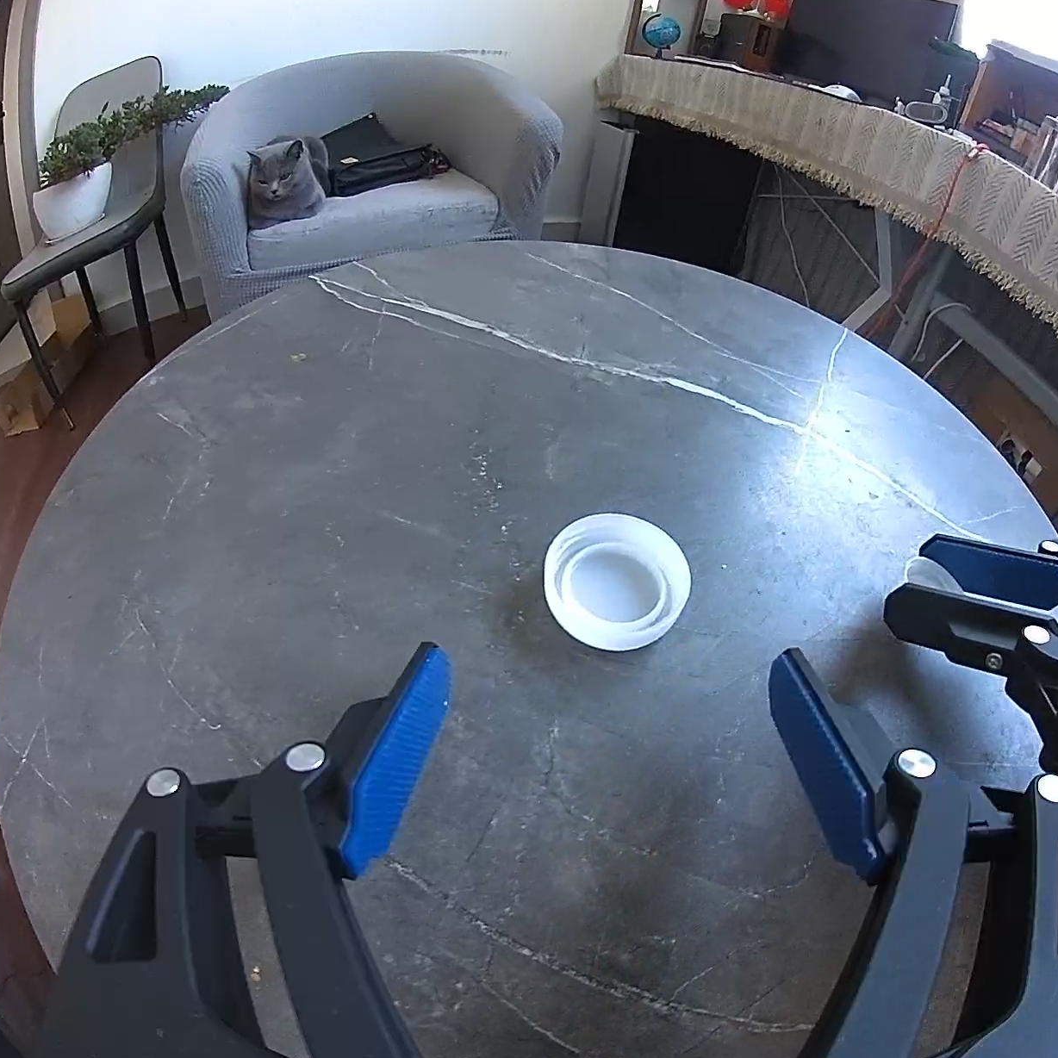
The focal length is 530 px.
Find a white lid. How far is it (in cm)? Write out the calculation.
Position in the image: (618, 583)
Endpoints: (544, 582), (690, 582)
Size in pixels = 690 − 544 = 146 px
Physical size ≈ 4.1 cm
Depth = focal length × physical size ÷ size in pixels = 530 × 4.1 ÷ 146 = 14.9 cm
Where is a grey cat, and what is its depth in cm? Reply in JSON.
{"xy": [283, 190], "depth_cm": 63.0}
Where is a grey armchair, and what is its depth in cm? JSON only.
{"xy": [498, 136], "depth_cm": 81.1}
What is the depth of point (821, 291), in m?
1.34
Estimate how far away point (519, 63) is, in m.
1.07
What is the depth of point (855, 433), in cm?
23.2
